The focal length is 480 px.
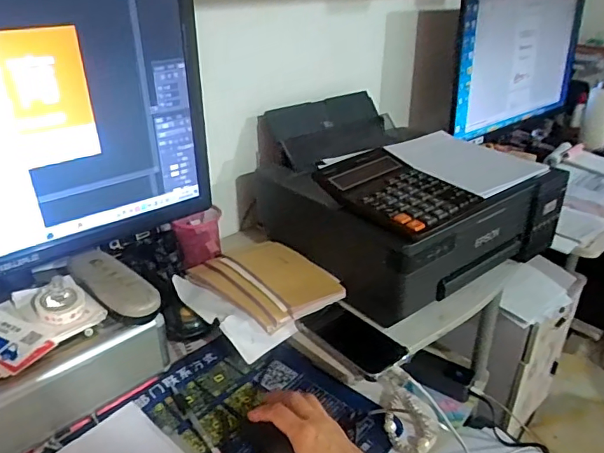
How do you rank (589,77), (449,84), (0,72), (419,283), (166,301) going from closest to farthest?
(0,72), (419,283), (166,301), (449,84), (589,77)

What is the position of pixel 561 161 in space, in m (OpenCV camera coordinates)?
(0.753, -0.189, 1.396)

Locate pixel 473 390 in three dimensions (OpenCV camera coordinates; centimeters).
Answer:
(35.6, 34.1, 99.8)

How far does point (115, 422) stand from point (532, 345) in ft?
3.193

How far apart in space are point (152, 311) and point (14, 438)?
196mm

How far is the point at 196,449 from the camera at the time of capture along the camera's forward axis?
0.545 metres

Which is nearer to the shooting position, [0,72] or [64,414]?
[0,72]

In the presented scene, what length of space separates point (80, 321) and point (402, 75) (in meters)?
0.954

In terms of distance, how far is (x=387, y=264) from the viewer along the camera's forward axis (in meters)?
0.633

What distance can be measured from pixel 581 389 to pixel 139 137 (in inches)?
61.82

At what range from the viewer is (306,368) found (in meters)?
0.654

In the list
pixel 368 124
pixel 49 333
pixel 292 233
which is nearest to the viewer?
pixel 49 333

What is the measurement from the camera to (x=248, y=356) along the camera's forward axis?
2.099 feet

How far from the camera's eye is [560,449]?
1433mm

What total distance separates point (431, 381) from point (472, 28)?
801 millimetres

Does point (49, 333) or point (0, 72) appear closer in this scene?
point (0, 72)

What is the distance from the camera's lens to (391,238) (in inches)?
23.77

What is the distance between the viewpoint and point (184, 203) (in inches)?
26.36

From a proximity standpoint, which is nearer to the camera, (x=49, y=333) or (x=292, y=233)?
(x=49, y=333)

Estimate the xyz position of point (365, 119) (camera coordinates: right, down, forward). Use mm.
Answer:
(133, -222, 1003)

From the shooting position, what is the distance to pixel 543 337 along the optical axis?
1.164 m

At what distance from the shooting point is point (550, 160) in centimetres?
145.5

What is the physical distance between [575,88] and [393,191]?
5.464ft
